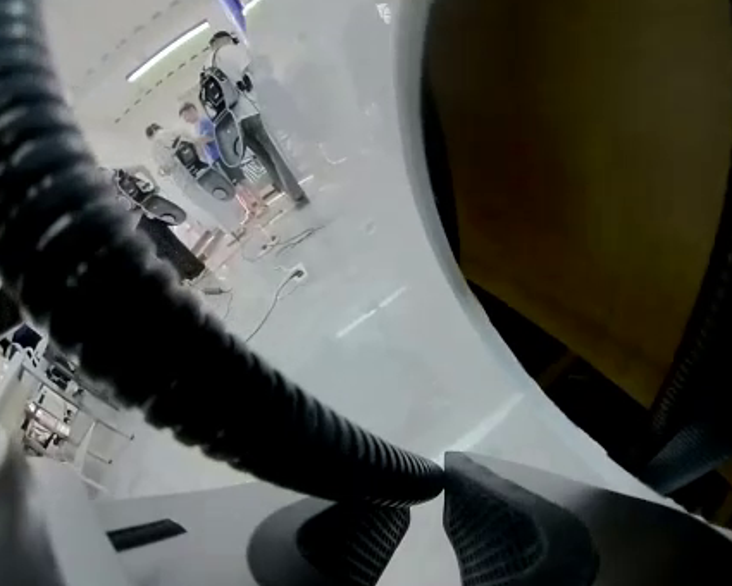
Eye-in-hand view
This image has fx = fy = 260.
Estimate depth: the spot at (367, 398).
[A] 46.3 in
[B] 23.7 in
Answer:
B
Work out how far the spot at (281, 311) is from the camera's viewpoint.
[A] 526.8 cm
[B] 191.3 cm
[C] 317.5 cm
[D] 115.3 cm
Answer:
D
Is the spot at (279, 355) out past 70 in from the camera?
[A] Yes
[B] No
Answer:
B
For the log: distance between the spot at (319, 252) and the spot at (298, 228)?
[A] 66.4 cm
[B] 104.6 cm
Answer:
A
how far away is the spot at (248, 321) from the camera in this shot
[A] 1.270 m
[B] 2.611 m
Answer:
A
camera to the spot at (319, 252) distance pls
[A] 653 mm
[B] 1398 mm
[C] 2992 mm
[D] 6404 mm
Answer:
B
